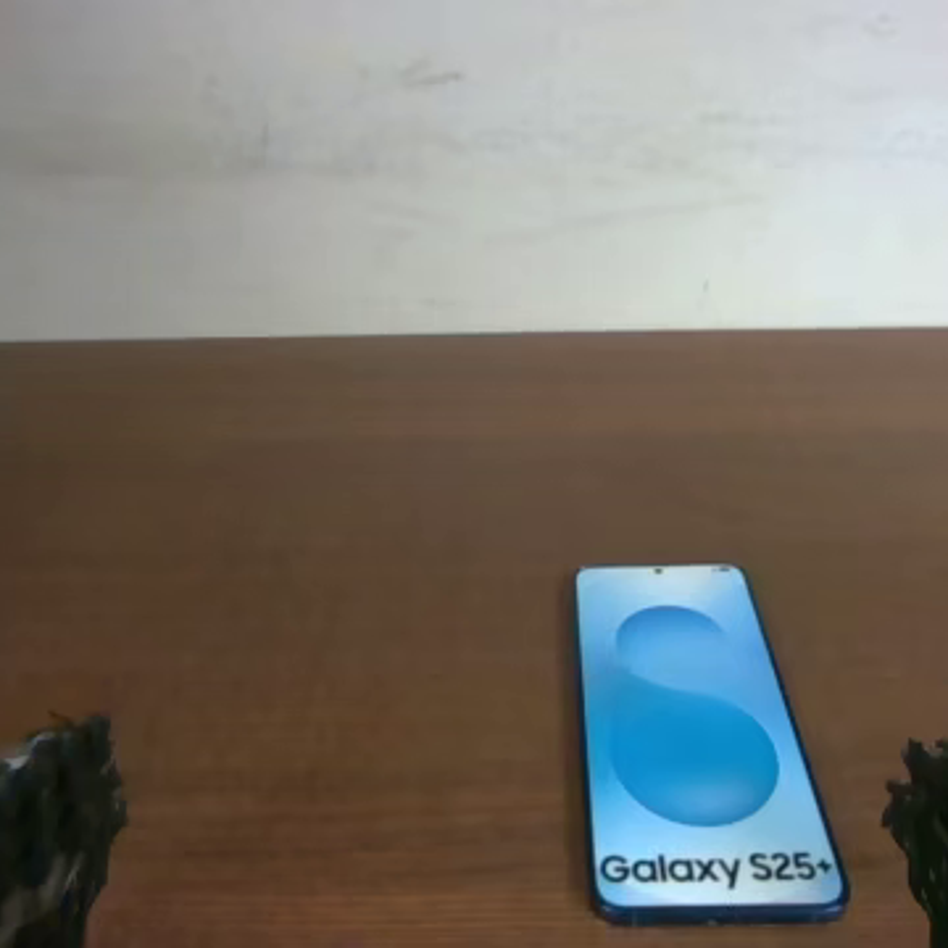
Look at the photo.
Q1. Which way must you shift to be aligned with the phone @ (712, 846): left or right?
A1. Right.

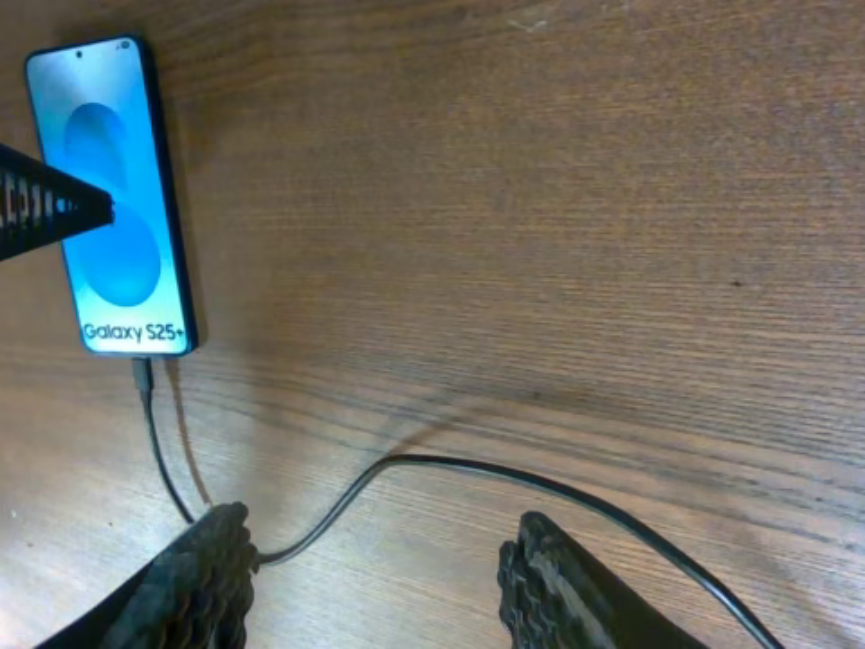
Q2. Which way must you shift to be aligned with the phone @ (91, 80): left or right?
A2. Left.

